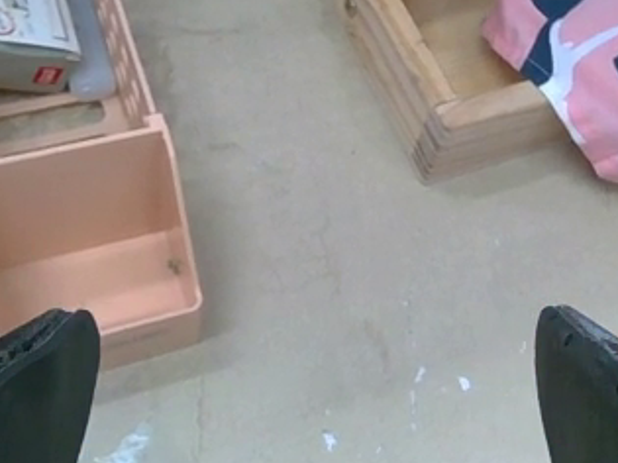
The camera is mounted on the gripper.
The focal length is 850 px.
How long would a straight line from pixel (203,412) to pixel (269,12) be? Answer in metres. Roughly is fine. Format: JSON
Answer:
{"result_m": 0.24}
How long would a straight line from pixel (387,356) to pixel (218,65) be? Answer in metres. Roughly is fine. Format: JSON
Answer:
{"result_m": 0.19}
How long would a straight line from pixel (538,199) to pixel (310,118) be? Answer in metres. Roughly is fine. Format: JSON
Answer:
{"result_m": 0.13}
If I'm looking through this camera, how far away is pixel (546,30)? Answer in metres. Roughly is fine. Format: JSON
Answer:
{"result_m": 0.44}
I'd like to know which is nearer the camera: pixel (269,12) or pixel (203,412). Format: JSON
Answer:
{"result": "pixel (203,412)"}
Tell me the distance from the viewpoint to pixel (538,199). Answer in metres. Roughly is fine. Format: JSON
Answer:
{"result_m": 0.46}
In terms of distance to the camera, which is greater: pixel (218,65) or pixel (387,356)? Format: JSON
Answer:
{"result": "pixel (218,65)"}
